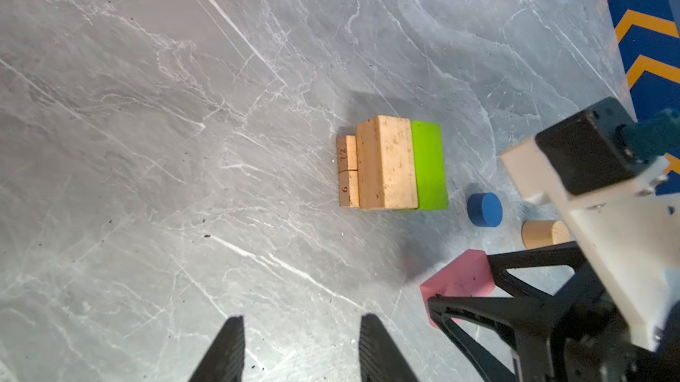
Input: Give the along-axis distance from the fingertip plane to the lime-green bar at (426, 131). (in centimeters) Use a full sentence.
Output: Along where the gripper points, the separation between its tips and the lime-green bar at (426, 131) is 15.9 cm.
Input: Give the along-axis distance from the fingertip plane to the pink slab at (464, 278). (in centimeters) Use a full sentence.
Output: Along where the gripper points, the separation between its tips and the pink slab at (464, 278) is 10.9 cm.
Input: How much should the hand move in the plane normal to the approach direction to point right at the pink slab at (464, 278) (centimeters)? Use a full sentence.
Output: To center the pink slab at (464, 278) on the tool axis, the gripper moves 12.0 cm right and 9.7 cm down.
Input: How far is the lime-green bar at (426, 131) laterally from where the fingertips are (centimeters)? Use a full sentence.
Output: Lining my fingers up with the lime-green bar at (426, 131) takes a sideways move of 9.4 cm right.
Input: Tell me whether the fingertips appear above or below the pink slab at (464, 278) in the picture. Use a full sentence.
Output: The fingertips appear below the pink slab at (464, 278) in the picture.
